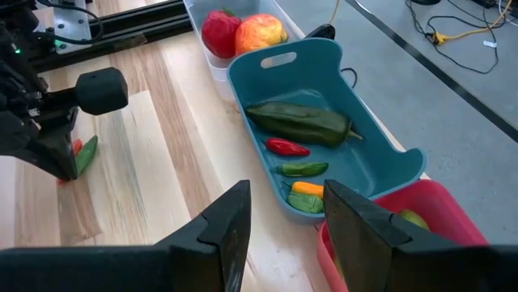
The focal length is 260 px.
1. how far do I still have to push forward to be even with the teal basket at (x=288, y=72)
In cm, please.
26 cm
2. Sideways and up-down adjustment to point the claw at the red basket at (x=425, y=197) in cm?
14 cm to the right, then 8 cm down
3. Is the red basket at (x=425, y=197) beyond where the jaws end up after a 7 cm advance along their pointing direction?
yes
